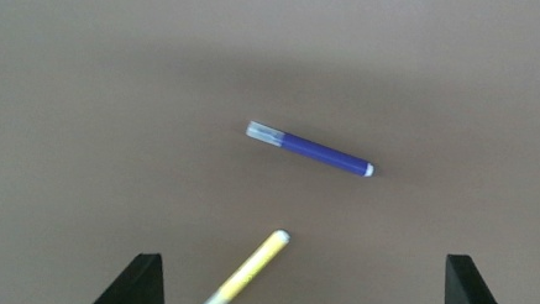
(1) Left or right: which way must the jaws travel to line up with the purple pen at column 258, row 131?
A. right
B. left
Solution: B. left
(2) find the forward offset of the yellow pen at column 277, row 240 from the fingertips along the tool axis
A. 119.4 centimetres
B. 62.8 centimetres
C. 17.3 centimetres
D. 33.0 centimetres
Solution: D. 33.0 centimetres
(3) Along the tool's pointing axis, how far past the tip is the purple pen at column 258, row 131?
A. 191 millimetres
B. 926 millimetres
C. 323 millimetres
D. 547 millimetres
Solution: C. 323 millimetres
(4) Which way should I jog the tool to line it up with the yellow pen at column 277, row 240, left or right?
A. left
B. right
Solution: A. left
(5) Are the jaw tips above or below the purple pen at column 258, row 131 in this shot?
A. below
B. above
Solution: A. below
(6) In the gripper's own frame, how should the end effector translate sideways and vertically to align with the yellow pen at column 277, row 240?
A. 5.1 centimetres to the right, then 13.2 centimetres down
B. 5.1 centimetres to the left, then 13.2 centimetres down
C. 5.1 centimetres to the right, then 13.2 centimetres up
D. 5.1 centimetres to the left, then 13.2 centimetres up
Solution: B. 5.1 centimetres to the left, then 13.2 centimetres down
